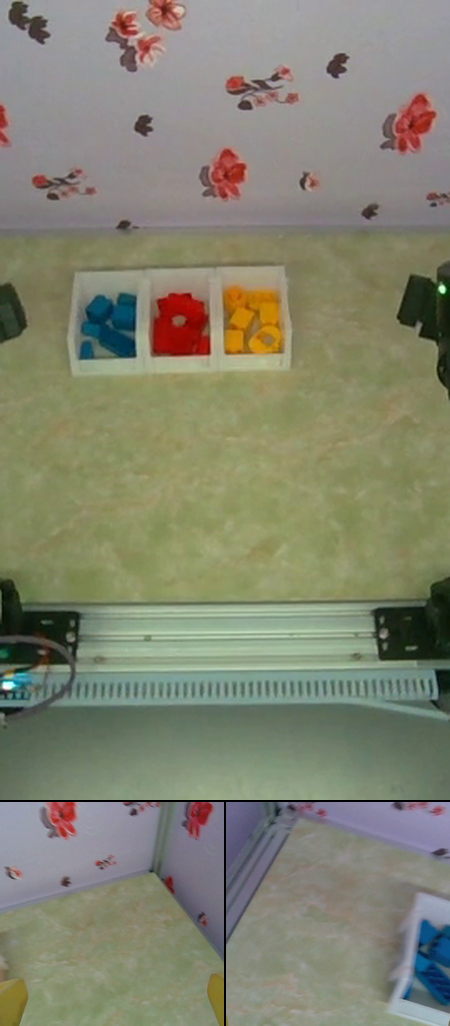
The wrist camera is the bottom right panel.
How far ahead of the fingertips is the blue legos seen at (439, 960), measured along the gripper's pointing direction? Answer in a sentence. The forward offset of the blue legos seen at (439, 960) from the gripper's fingertips along the approach axis is 0.235m.
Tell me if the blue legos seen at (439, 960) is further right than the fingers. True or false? True
